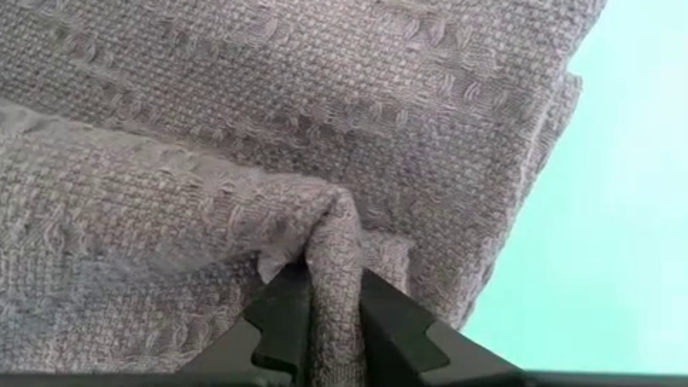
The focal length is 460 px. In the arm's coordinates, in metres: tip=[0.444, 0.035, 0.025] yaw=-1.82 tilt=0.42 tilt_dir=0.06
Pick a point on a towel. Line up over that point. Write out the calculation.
Towel: at (175, 128)
Where the gripper would land: (323, 279)
Offset right in the image ≈ -0.038 m
Offset up in the image ≈ 0.038 m
Image right, in the arm's axes = (cos(yaw), sin(yaw)) = (cos(-1.82), sin(-1.82)) = (-0.247, -0.969)
Image up, in the arm's axes = (-sin(yaw), cos(yaw)) = (0.969, -0.247)
Move = offset right · image right + offset up · image up = -0.038 · (-0.247, -0.969) + 0.038 · (0.969, -0.247) = (0.046, 0.027) m
Target = tip + move = (0.444, 0.035) + (0.046, 0.027) = (0.490, 0.062) m
Distance to move = √(0.046² + 0.027²) = 0.053 m
Lined up already (within 0.02 m)? 0.053 ≥ 0.02, so no
